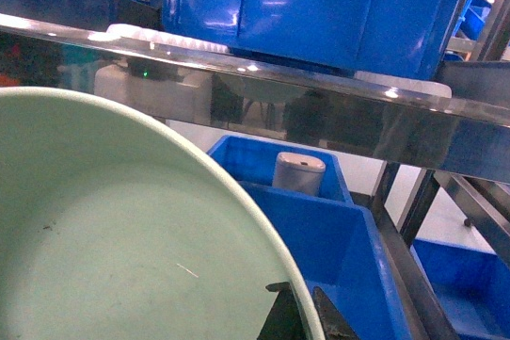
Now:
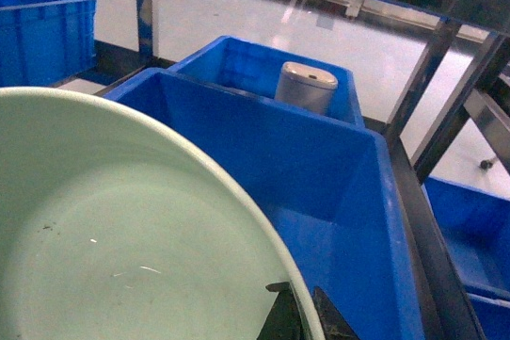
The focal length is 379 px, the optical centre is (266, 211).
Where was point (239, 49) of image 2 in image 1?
[238, 145]
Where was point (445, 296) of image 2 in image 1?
out of view
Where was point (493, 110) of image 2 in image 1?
[458, 181]
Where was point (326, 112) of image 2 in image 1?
[318, 193]
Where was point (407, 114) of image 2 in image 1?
[389, 184]
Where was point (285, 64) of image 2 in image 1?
[279, 154]
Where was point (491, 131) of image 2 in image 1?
[460, 197]
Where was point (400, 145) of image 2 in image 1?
[385, 214]
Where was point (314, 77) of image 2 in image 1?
[305, 164]
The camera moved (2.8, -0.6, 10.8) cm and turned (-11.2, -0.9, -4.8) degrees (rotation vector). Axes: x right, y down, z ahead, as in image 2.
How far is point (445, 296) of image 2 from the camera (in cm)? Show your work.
Same point in image 1: out of view, so can't triangulate
Estimated depth ≈ 53.7 cm
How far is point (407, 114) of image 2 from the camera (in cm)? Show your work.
Same point in image 1: (389, 184)
Lens distortion: small
Corrected for the turn = (389, 184) rotated by (11.2, 0.9, 4.8) degrees = (405, 118)
Shift in y = 118 - 114 = 4 px, too small to triangulate
Estimated depth ≈ 92.4 cm
